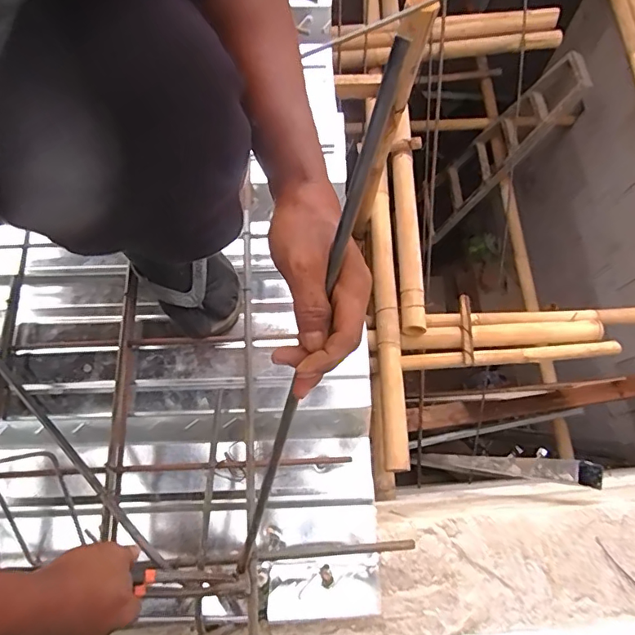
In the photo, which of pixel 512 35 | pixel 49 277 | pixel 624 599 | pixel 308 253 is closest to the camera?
pixel 308 253

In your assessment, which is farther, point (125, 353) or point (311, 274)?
point (125, 353)

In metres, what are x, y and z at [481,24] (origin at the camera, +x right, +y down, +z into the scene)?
(0.806, -1.442, 2.389)

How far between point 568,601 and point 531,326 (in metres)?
1.413

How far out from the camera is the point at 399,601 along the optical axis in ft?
1.904

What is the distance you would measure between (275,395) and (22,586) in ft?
1.051

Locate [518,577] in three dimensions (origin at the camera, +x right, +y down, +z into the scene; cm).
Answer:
(24.7, 31.9, 59.5)

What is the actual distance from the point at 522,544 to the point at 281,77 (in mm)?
598

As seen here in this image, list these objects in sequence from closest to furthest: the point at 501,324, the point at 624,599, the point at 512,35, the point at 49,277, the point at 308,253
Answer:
the point at 308,253, the point at 624,599, the point at 49,277, the point at 501,324, the point at 512,35

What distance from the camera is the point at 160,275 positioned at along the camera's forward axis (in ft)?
1.939

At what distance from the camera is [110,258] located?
70.5cm

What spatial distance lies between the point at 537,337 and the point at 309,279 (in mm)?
1773

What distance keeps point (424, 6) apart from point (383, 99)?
3.186 feet

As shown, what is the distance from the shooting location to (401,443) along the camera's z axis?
4.976 feet

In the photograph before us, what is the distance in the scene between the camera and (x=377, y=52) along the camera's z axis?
2.166 meters

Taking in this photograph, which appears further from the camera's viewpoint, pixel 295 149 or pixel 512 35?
pixel 512 35

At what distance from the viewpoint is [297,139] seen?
1.065 feet

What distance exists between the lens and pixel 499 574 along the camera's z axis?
1.958 ft

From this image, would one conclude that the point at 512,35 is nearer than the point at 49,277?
No

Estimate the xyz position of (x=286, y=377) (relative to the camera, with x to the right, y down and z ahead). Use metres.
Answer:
(-0.038, 0.074, 0.597)

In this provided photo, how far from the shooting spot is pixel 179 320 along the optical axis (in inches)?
23.76

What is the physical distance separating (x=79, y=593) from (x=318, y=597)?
0.971ft

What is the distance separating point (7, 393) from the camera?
23.10 inches
